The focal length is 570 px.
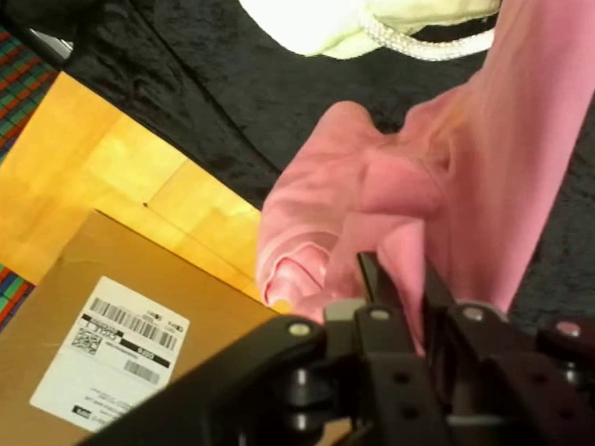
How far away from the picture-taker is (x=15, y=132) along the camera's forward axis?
1286 millimetres

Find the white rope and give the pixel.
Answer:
(429,48)

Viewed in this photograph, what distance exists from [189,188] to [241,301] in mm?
153

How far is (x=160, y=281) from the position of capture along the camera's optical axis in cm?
63.6

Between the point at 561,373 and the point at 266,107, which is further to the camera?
the point at 266,107

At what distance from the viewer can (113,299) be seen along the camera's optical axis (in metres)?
0.59

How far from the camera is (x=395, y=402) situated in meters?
0.09

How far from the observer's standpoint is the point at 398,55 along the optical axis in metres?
0.49

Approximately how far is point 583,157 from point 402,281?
0.45 meters

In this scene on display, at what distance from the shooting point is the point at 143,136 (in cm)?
58.7

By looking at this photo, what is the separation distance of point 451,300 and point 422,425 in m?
0.06

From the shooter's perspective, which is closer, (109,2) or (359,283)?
(359,283)

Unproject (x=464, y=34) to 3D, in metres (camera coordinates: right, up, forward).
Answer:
(0.133, 0.151, 0.457)

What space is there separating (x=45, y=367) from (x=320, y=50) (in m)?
0.36

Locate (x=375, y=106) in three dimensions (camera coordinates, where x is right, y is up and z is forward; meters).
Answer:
(0.071, 0.107, 0.523)

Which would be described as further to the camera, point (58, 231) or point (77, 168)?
point (58, 231)

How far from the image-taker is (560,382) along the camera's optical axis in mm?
98

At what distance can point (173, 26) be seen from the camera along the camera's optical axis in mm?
505
